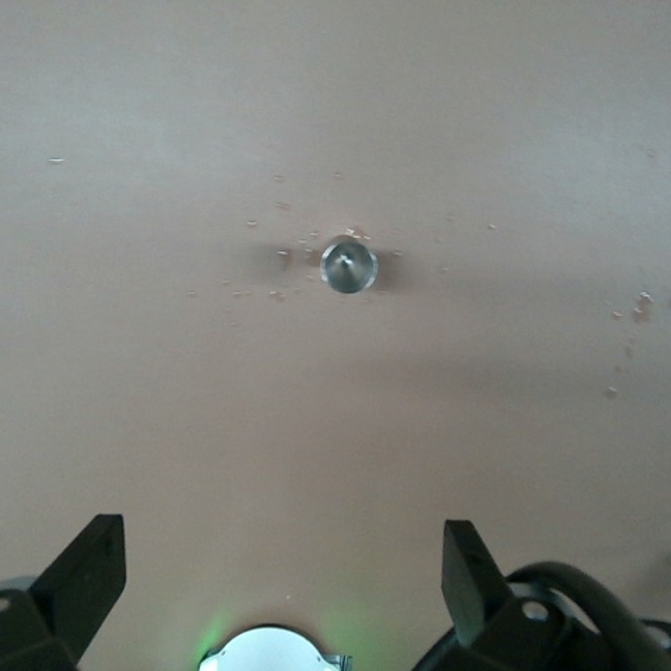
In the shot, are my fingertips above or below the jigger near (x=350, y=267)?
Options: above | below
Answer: below
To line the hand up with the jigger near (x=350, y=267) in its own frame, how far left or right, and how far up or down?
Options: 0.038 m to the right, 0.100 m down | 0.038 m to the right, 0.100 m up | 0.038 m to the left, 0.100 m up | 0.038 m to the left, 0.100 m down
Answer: 0.038 m to the right, 0.100 m up
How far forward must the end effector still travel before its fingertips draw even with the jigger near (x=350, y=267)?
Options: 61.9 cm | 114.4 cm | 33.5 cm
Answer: 33.5 cm
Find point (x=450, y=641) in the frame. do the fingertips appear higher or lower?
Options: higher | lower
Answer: higher
